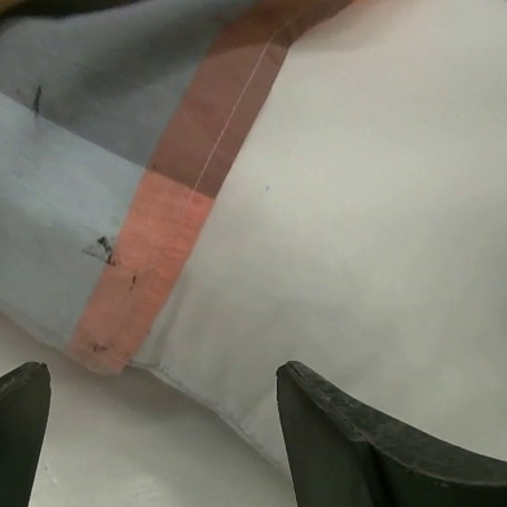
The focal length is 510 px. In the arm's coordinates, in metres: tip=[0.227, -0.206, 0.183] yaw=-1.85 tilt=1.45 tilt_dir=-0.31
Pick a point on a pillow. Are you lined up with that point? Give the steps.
Pillow: pixel (387, 220)
Spot straight below the gripper: (107, 498)
Error right in the picture ≈ 0.086 m
Error up in the picture ≈ 0.075 m
Picture right, in the arm's axes = (cos(yaw), sin(yaw)) = (cos(-1.85), sin(-1.85)) = (-0.276, -0.961)
Picture up, in the arm's axes = (-sin(yaw), cos(yaw)) = (0.961, -0.276)
Move = error right × picture right + error up × picture up = 0.086 × (-0.276, -0.961) + 0.075 × (0.961, -0.276) = (0.048, -0.103) m
Target = tip + move = (0.227, -0.206) + (0.048, -0.103) = (0.275, -0.309) m
Distance to move = √(0.048² + (-0.103)²) = 0.114 m
Lined up (within 0.02 m)? 0.114 ≥ 0.02, so no
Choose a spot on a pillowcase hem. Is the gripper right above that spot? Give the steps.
Pillowcase hem: pixel (115, 259)
Spot straight below the gripper: (107, 498)
Error right in the picture ≈ -0.016 m
Error up in the picture ≈ 0.067 m
Picture right, in the arm's axes = (cos(yaw), sin(yaw)) = (cos(-1.85), sin(-1.85)) = (-0.276, -0.961)
Picture up, in the arm's axes = (-sin(yaw), cos(yaw)) = (0.961, -0.276)
Move = error right × picture right + error up × picture up = -0.016 × (-0.276, -0.961) + 0.067 × (0.961, -0.276) = (0.069, -0.003) m
Target = tip + move = (0.227, -0.206) + (0.069, -0.003) = (0.296, -0.209) m
Distance to move = √(0.069² + (-0.003)²) = 0.069 m
Lined up (within 0.02 m)? 0.069 ≥ 0.02, so no
